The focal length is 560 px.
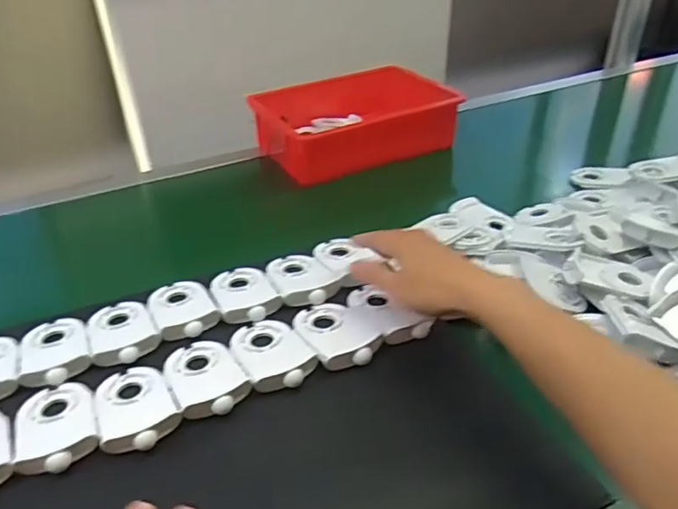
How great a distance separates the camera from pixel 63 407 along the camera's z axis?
1.430ft

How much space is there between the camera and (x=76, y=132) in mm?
1590

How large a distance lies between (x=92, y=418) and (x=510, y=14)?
4.866 ft

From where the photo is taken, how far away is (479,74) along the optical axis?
164.5cm

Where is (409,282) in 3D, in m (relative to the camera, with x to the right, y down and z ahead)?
(0.055, 0.022, 0.452)

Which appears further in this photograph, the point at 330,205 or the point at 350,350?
the point at 330,205

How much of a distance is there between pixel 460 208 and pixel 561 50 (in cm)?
94.5

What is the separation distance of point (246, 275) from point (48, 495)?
269mm

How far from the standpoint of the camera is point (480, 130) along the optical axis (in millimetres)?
1727

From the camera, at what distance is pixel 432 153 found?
0.942m

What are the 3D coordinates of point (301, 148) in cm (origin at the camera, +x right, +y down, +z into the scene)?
(-5.5, -15.4, 81.6)

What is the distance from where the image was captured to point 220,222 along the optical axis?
0.983 metres

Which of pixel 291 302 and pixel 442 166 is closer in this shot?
pixel 291 302

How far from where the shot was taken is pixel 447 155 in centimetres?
94.6

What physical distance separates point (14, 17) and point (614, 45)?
4.992 ft

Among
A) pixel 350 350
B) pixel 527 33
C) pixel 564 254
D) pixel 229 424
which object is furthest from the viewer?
pixel 527 33

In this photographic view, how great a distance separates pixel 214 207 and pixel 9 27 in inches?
38.55

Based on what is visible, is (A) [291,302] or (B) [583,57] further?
(B) [583,57]

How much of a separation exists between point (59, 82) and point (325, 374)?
57.90 inches

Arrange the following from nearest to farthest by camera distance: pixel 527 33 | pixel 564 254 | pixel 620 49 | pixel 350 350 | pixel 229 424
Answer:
pixel 229 424 < pixel 350 350 < pixel 564 254 < pixel 620 49 < pixel 527 33

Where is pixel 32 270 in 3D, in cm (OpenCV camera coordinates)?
(-47.1, 2.4, 83.6)

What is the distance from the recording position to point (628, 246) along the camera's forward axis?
0.647 metres

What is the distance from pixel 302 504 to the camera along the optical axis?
388 mm
